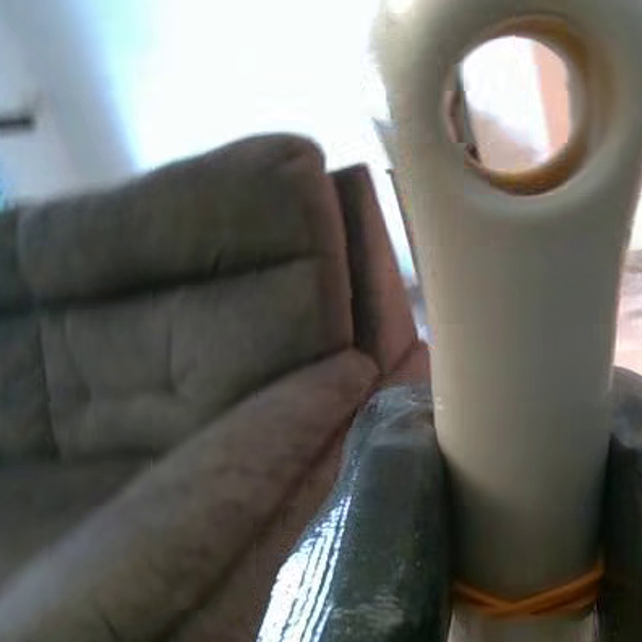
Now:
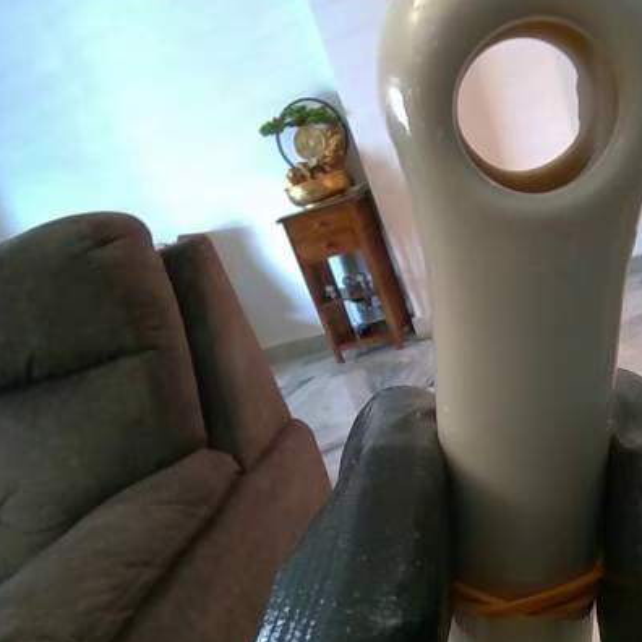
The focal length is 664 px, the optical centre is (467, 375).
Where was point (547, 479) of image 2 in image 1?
on the gripper
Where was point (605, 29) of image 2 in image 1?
on the gripper
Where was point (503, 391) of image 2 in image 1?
moved
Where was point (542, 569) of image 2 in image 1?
on the gripper
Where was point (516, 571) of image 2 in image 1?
on the gripper
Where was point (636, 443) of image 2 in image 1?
on the gripper
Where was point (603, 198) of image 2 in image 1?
on the gripper
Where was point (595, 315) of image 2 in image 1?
on the gripper
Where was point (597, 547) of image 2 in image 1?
on the gripper
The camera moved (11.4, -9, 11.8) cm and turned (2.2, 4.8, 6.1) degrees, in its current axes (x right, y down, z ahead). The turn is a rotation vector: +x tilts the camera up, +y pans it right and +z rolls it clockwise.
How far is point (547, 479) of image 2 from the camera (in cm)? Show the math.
Match in image 1: it moves with the camera, so can't triangulate
Depth ≈ 7.2 cm
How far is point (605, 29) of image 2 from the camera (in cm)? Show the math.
Match in image 1: it moves with the camera, so can't triangulate
Depth ≈ 6.0 cm
